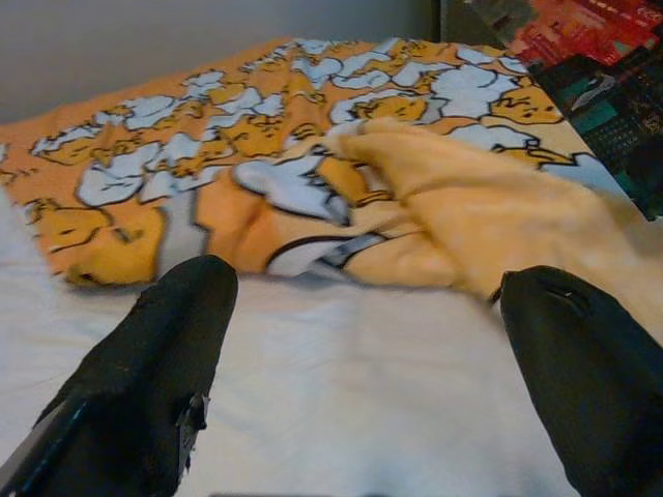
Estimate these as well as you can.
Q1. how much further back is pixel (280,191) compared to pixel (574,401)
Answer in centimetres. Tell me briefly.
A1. It's 31.2 centimeters deeper.

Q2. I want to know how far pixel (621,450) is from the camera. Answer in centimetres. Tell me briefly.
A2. Roughly 6.4 centimeters from the viewpoint.

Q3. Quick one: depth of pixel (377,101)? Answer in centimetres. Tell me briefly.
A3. Looks like 72.2 centimeters.

